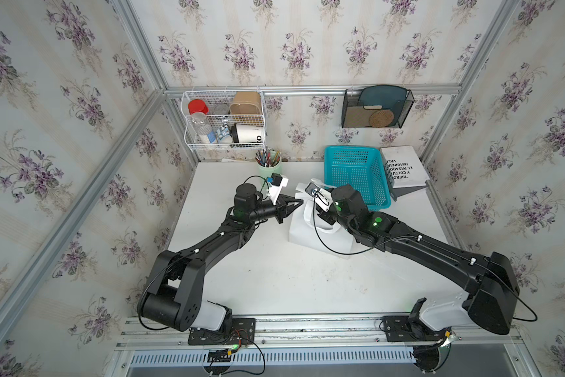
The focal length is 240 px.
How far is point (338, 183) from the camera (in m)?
1.14
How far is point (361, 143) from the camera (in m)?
1.21
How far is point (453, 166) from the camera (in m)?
1.06
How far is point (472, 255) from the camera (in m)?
0.45
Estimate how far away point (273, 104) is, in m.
1.05
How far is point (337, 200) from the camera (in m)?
0.57
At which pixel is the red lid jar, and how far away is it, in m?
(195, 105), 0.935 m
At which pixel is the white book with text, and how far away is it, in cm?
(405, 168), 108.2 cm
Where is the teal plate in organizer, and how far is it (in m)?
(384, 97), 0.943 m
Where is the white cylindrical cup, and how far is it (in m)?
(240, 133), 0.959 m
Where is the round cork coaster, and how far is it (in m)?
(378, 118), 0.993 m
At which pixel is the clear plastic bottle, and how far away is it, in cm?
(202, 128), 93.5 cm
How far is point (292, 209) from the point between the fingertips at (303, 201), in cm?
4.5
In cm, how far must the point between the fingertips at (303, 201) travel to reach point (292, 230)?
13.3
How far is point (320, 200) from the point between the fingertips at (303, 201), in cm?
17.3
